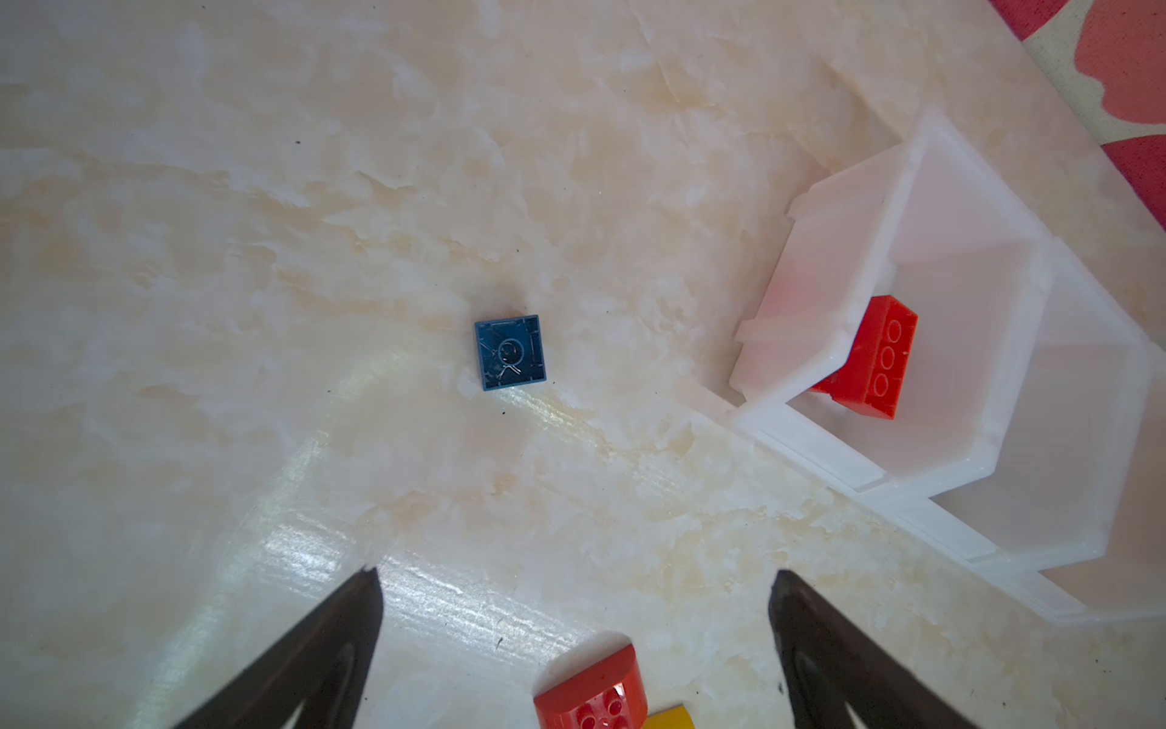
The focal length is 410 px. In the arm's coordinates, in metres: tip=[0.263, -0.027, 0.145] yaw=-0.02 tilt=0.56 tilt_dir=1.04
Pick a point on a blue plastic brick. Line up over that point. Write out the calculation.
Blue plastic brick: at (507, 340)
Spot straight below the gripper: (497, 461)
Gap right in the picture ~ 0.003 m
Gap up in the picture ~ 0.060 m
Picture right, in the arm's axes = (cos(yaw), sin(yaw)) = (cos(-0.02), sin(-0.02)) = (1.000, -0.020)
Picture up, in the arm's axes = (-sin(yaw), cos(yaw)) = (0.020, 1.000)
Move = gap right * picture right + gap up * picture up = 0.003 * (1.000, -0.020) + 0.060 * (0.020, 1.000) = (0.004, 0.060) m
Target = tip + move = (0.263, -0.027) + (0.004, 0.060) = (0.267, 0.033) m
Distance to move = sqrt(0.004**2 + 0.060**2) = 0.060 m
Lined up before moving (within 0.02 m)? 0.060 >= 0.02, so no
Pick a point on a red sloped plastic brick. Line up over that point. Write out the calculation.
Red sloped plastic brick: at (601, 700)
Spot straight below the gripper: (497, 461)
Gap right in the picture ~ 0.055 m
Gap up in the picture ~ -0.123 m
Picture right, in the arm's axes = (cos(yaw), sin(yaw)) = (cos(-0.02), sin(-0.02)) = (1.000, -0.020)
Picture up, in the arm's axes = (-sin(yaw), cos(yaw)) = (0.020, 1.000)
Move = gap right * picture right + gap up * picture up = 0.055 * (1.000, -0.020) + (-0.123) * (0.020, 1.000) = (0.053, -0.124) m
Target = tip + move = (0.263, -0.027) + (0.053, -0.124) = (0.316, -0.151) m
Distance to move = sqrt(0.053**2 + (-0.124)**2) = 0.135 m
Lined up before moving (within 0.02 m)? 0.135 >= 0.02, so no
